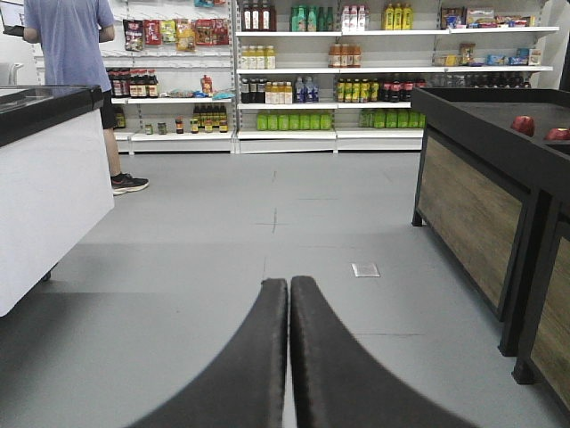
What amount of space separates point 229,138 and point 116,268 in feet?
7.32

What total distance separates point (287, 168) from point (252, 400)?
11.680ft

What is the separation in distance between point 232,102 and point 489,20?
240.6 centimetres

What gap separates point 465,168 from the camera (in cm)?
180.7

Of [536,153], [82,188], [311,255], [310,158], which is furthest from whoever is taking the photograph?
[310,158]

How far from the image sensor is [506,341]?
1496 millimetres

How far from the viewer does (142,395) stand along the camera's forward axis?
1.28 metres

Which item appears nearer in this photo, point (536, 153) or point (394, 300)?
point (536, 153)

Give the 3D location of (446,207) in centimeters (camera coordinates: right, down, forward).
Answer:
(75.4, 3.5, 203.6)

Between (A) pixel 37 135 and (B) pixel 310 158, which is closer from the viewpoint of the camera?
(A) pixel 37 135

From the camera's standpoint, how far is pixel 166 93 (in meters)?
4.15

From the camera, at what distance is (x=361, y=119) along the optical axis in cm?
425.8

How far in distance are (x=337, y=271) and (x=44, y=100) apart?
4.477 feet

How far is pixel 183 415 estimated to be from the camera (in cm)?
6.1

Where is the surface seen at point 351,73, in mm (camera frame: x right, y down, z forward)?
(644, -1187, 4151)

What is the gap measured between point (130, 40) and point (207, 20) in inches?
28.57

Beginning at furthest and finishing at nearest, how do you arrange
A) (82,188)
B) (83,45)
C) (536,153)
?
(83,45)
(82,188)
(536,153)

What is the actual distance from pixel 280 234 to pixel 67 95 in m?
1.29

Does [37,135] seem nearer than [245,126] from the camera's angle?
Yes

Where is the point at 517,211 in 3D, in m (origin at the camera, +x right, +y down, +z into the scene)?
(0.753, 0.038, 1.420)

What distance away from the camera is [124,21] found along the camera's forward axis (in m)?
3.96

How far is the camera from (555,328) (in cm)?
120.7

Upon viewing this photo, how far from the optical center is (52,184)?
144.9 centimetres
